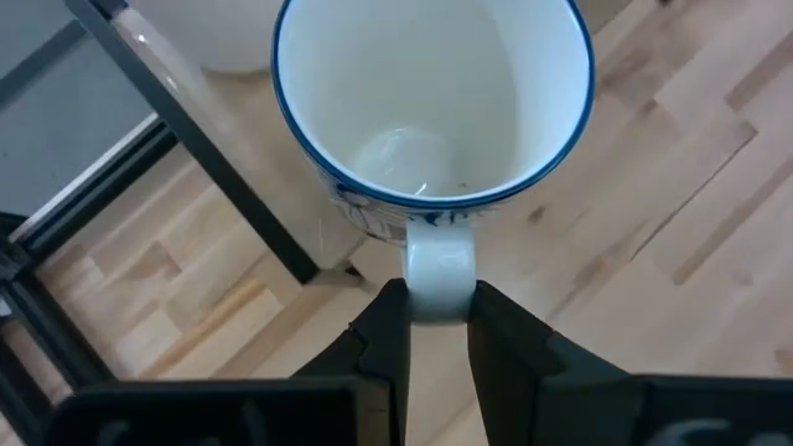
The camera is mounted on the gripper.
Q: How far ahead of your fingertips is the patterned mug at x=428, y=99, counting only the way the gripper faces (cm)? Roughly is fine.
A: 6
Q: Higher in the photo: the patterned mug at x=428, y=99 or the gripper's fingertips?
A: the patterned mug at x=428, y=99
